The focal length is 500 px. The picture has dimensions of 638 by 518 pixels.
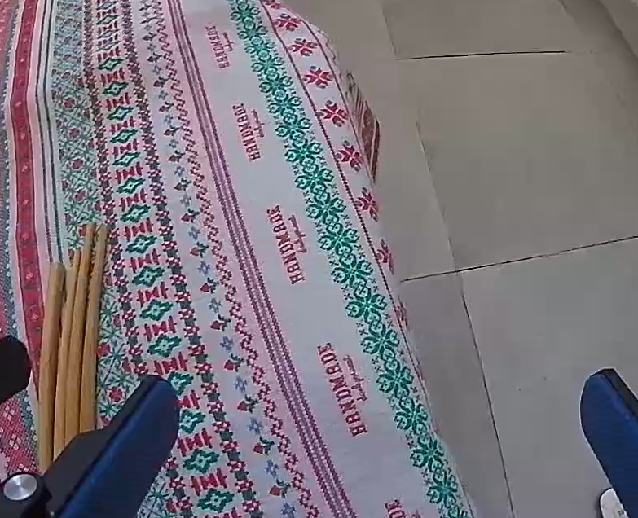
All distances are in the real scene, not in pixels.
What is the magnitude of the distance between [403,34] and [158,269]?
0.538 m

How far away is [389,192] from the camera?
1.763 feet

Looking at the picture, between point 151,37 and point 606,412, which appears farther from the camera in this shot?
point 151,37

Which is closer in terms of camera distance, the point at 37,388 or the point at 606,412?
the point at 606,412

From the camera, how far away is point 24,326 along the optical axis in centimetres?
22.7

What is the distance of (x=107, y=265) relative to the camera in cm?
23.7

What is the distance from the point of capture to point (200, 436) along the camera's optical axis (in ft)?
0.662

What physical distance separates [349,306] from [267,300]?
3.7 centimetres

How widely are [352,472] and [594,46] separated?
701 mm

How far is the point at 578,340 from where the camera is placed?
0.460 m

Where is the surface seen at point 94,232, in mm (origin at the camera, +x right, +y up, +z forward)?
(-117, 13, 243)

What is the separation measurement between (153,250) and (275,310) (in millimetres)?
69

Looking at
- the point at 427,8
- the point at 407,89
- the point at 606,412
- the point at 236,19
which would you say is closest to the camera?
the point at 606,412

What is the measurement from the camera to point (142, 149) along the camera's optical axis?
262mm

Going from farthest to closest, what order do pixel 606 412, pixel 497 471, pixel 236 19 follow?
pixel 497 471, pixel 236 19, pixel 606 412

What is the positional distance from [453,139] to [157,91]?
38.2 cm

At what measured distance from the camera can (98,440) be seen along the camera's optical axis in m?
0.084

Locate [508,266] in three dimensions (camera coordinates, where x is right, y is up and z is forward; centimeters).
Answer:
(19.5, -0.9, 49.6)

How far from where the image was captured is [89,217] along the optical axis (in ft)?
0.813

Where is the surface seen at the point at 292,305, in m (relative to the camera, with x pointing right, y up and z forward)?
(-0.012, -0.020, 0.220)

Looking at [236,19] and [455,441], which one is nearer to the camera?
[236,19]

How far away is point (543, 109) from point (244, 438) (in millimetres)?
552

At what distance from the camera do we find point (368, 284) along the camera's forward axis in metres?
0.223
